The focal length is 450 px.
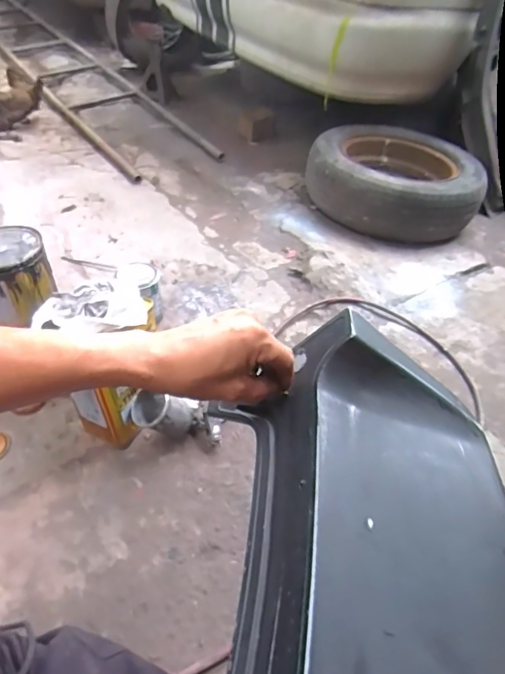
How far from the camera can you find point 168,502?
78.7 cm

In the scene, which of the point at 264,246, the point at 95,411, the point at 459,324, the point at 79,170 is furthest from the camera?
the point at 79,170

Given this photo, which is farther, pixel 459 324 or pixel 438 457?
pixel 459 324

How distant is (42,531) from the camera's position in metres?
0.744

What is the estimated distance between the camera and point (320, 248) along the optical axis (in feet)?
4.379

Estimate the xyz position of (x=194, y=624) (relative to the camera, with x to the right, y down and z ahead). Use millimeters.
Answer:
(-88, 432, 669)

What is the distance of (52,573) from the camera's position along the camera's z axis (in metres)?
0.704

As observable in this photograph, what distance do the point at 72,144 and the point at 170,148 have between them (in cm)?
38.7

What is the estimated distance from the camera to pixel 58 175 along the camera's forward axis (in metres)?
1.607

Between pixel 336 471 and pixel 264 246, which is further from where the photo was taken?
pixel 264 246

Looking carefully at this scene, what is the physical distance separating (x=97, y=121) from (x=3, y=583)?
1848 millimetres

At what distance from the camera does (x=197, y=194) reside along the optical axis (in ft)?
5.078

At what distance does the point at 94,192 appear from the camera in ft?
4.944

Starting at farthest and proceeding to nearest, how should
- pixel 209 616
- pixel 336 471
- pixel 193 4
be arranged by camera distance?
1. pixel 193 4
2. pixel 209 616
3. pixel 336 471

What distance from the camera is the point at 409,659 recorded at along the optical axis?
27.0 cm

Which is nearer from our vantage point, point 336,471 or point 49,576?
point 336,471

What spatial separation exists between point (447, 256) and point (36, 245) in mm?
1149

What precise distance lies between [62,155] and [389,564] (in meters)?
1.815

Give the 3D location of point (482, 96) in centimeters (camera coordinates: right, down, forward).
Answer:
(77.4, -80.8, 149.8)

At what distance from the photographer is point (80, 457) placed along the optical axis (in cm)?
84.2

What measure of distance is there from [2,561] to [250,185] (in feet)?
4.428

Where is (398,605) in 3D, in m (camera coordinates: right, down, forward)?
(0.096, 0.176, 0.292)

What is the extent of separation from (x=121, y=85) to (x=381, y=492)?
7.783 ft
